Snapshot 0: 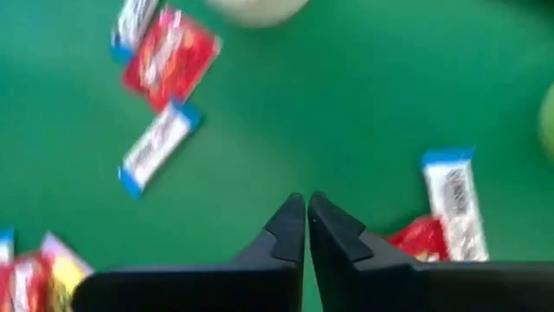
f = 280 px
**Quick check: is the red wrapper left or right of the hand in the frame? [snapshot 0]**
left

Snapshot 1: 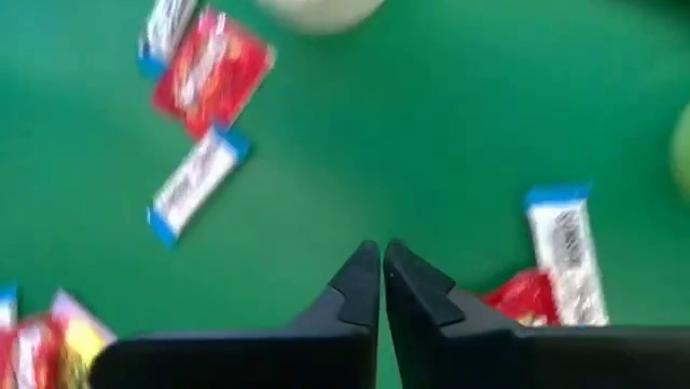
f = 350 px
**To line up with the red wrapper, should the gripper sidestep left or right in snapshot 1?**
left

